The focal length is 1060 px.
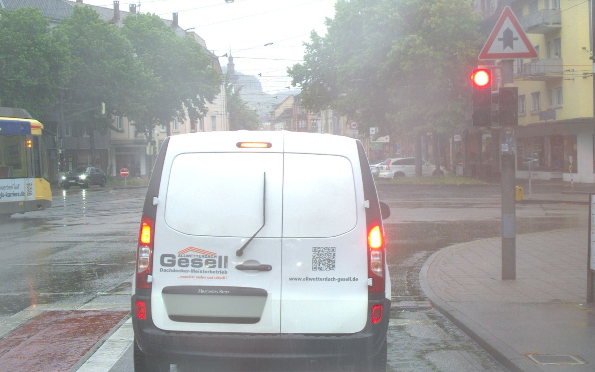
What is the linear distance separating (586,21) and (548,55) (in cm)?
54

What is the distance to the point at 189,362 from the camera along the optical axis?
22.3ft

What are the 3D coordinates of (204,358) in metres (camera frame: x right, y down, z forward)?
(-0.59, 1.13, 6.83)

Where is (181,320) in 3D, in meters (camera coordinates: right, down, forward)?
(-0.72, 0.87, 6.75)

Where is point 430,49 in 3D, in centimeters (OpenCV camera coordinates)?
(776, -756, 6094)

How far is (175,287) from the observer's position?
6.88m

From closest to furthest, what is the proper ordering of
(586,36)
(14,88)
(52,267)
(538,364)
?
(52,267) < (538,364) < (586,36) < (14,88)

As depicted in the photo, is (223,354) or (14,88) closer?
(223,354)

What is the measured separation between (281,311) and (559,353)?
295 cm

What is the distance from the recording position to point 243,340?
6.81m

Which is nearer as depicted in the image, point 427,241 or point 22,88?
point 427,241

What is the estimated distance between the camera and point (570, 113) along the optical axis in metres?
11.7

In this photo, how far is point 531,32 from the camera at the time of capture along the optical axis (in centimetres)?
1469

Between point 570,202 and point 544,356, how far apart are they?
3797 mm

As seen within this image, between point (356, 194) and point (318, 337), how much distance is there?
94 cm

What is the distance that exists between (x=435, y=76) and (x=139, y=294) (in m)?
59.2

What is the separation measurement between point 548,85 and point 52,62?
71025 millimetres

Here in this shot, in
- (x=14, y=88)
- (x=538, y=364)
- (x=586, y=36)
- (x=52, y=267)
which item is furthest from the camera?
(x=14, y=88)

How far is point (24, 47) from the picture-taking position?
76899 millimetres

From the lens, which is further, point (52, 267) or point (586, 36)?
point (586, 36)

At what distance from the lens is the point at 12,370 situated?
7.07 meters

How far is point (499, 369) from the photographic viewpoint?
27.2 ft

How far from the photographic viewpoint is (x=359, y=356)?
22.2 feet
